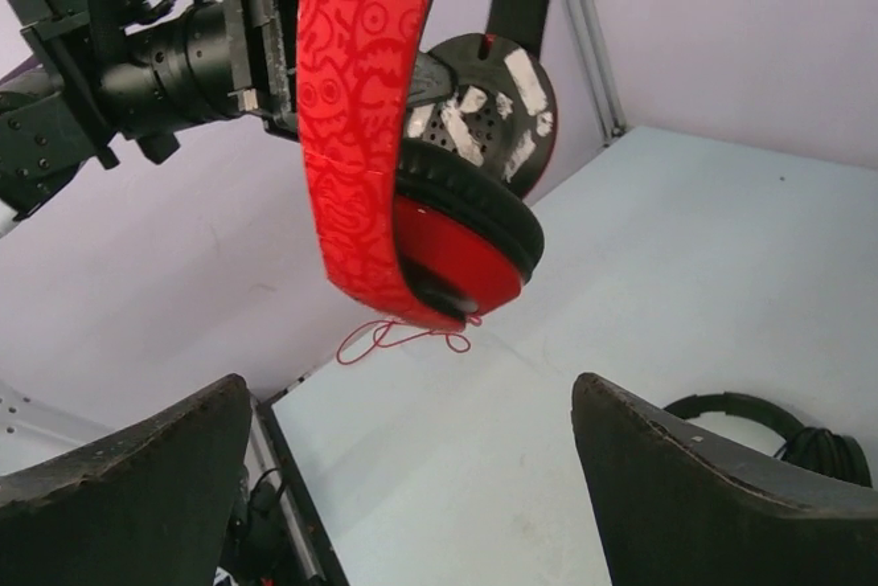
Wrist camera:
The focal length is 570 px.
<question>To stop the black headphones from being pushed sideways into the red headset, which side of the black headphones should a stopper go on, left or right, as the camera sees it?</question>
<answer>left</answer>
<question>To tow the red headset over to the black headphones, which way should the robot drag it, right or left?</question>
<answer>right</answer>
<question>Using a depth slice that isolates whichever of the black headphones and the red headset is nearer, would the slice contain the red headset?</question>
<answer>yes</answer>
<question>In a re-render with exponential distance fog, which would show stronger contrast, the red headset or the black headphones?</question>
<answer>the red headset</answer>
